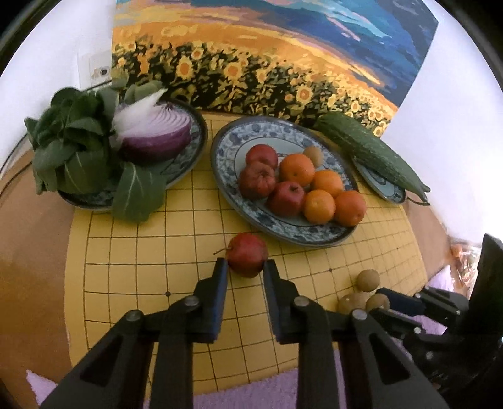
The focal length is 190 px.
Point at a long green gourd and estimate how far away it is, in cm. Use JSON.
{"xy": [343, 130], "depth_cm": 21.9}
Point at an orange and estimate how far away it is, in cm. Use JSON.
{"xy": [318, 202], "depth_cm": 15.7}
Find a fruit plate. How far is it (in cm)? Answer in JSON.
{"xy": [236, 138], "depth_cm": 20.4}
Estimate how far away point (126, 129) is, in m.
0.118
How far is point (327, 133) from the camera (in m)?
0.230
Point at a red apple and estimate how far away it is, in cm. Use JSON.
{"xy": [264, 154], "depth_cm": 16.9}
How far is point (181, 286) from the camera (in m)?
0.128
